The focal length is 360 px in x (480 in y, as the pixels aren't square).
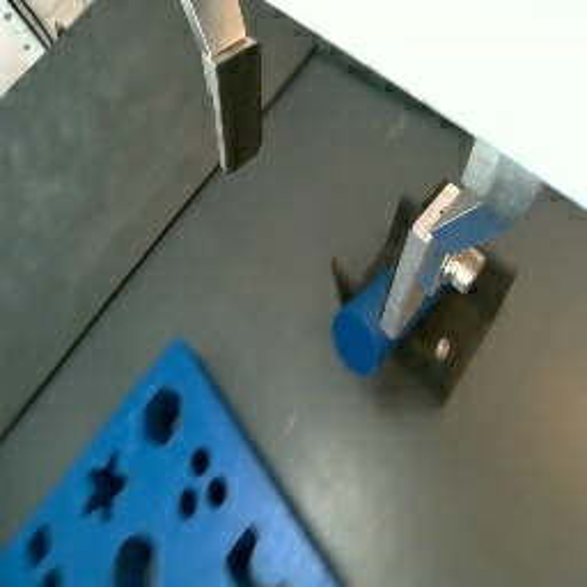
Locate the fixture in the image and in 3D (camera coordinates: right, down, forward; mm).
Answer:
(459, 333), at (162, 26, 334)

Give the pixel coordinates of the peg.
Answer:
[379, 317]

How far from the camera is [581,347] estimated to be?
30.9 centimetres

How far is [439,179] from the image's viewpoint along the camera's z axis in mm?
408

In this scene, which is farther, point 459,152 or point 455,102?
point 459,152

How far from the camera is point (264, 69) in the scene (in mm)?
513

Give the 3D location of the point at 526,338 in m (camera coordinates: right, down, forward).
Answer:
(0.218, 0.029, 0.324)

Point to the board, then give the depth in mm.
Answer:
(163, 494), 310 mm

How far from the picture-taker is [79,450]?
0.41 meters

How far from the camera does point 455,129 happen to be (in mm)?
428

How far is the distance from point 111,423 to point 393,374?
0.28m

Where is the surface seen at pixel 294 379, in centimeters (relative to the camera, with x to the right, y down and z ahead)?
(0.8, 6.4, 37.0)

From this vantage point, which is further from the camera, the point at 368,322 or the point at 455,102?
the point at 368,322

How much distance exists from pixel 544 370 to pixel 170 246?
42.9cm

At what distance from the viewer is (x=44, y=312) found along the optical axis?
0.45m

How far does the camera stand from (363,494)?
31.5 centimetres

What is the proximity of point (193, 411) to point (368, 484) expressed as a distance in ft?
0.54

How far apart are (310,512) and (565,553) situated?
0.19 metres

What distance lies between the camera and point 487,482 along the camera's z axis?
11.52 inches

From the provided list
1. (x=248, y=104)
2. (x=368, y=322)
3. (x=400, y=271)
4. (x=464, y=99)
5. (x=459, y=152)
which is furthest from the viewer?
(x=459, y=152)
